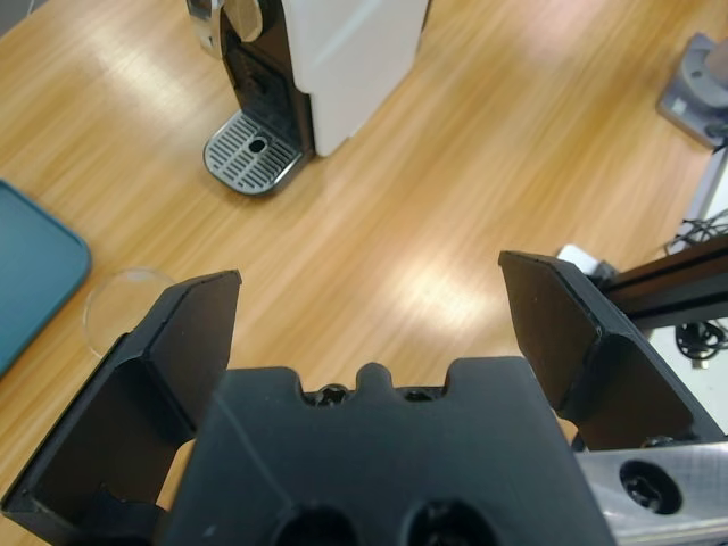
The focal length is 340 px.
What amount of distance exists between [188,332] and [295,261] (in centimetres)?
26.1

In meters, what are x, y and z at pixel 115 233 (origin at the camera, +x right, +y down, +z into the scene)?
(-0.254, -0.061, 0.334)

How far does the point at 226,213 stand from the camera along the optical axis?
35.0 centimetres

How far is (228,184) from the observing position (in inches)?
13.03

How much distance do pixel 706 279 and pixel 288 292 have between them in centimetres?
32.6

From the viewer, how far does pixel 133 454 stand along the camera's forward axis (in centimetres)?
7.4

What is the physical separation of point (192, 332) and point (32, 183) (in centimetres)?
40.5

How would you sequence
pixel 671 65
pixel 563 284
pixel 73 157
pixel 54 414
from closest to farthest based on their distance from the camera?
pixel 563 284 → pixel 54 414 → pixel 73 157 → pixel 671 65

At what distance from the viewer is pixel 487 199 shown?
0.383 m

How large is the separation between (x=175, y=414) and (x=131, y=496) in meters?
0.019

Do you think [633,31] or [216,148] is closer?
[216,148]

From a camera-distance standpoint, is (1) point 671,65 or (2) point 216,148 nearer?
(2) point 216,148

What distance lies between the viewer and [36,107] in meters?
0.354

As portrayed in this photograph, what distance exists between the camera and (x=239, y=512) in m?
0.041

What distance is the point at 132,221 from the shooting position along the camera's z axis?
338 mm

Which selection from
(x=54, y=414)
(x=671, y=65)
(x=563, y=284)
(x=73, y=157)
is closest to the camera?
(x=563, y=284)

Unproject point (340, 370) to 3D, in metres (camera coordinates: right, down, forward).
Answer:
(-0.030, 0.073, 0.328)

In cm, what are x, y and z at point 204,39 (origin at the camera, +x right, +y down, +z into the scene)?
(-11.3, -17.3, 22.6)

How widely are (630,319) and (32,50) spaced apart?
694mm

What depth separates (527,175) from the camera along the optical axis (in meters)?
0.394

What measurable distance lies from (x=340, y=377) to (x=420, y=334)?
9.0 cm

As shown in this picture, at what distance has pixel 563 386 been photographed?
8.8 centimetres

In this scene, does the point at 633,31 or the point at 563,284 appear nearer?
the point at 563,284
